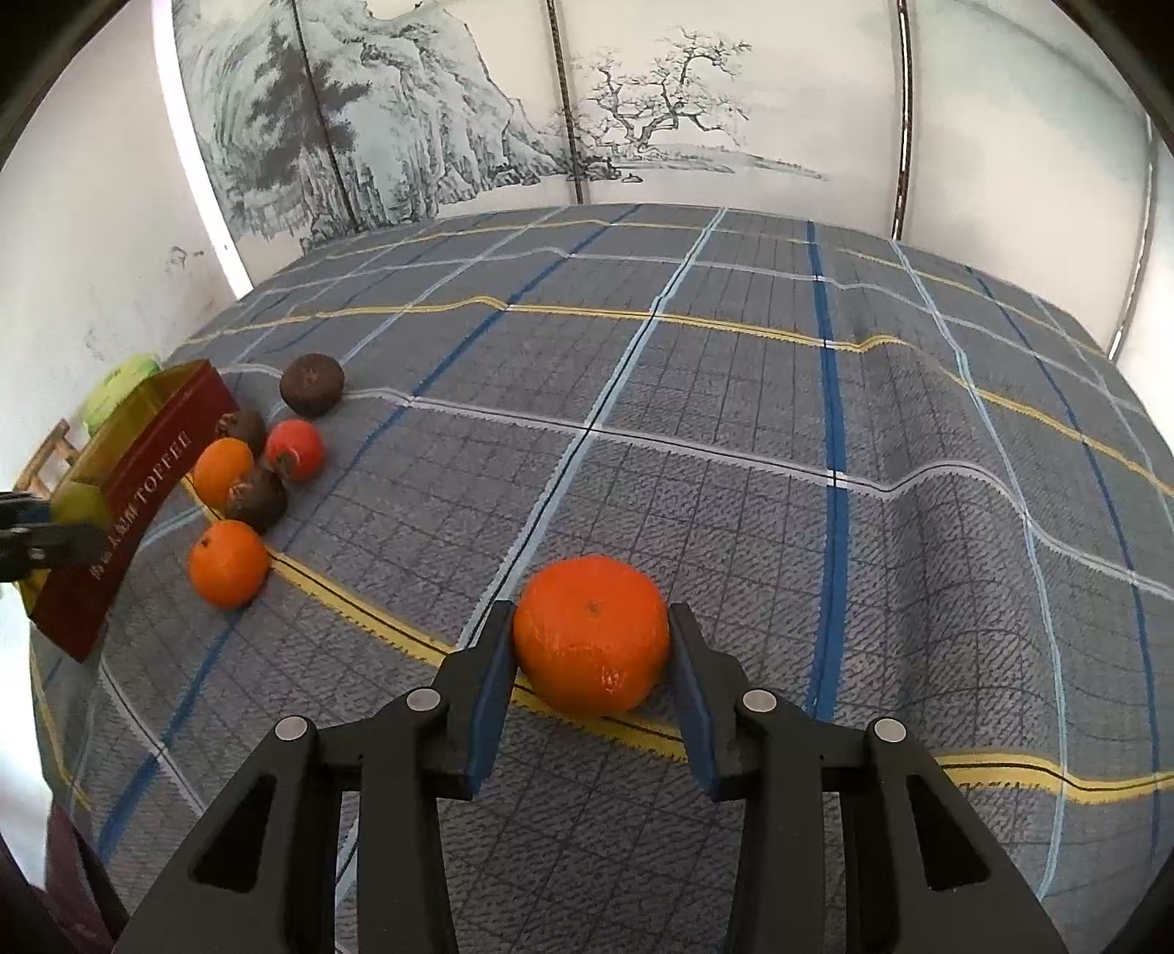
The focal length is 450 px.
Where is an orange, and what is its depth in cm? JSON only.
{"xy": [591, 632], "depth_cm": 9.8}
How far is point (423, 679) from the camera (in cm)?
12.5
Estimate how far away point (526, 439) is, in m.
0.19
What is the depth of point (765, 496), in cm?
15.8
